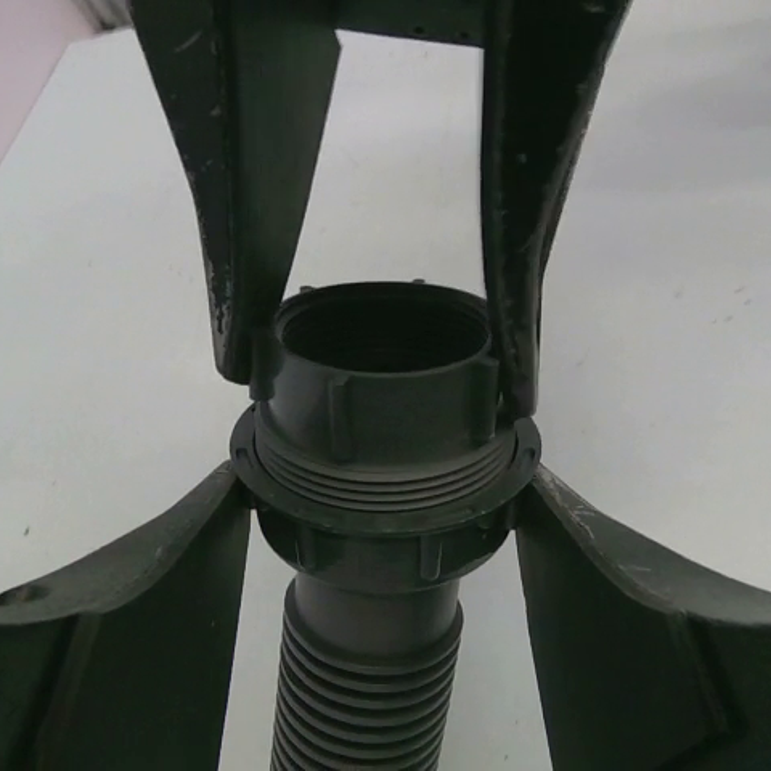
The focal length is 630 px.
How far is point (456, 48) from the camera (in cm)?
49.6
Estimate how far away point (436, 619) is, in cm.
14.2
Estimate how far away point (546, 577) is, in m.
0.116
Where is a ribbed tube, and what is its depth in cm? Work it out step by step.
Position in the image: (347, 713)
Endpoints: (280, 681), (448, 696)
Span in pixels = √((448 - 280)² + (696 - 681)²) = 169 px
Physical span ≈ 4.1 cm
Distance = focal length × physical span / span in pixels = 630 × 4.1 / 169 = 15.3 cm
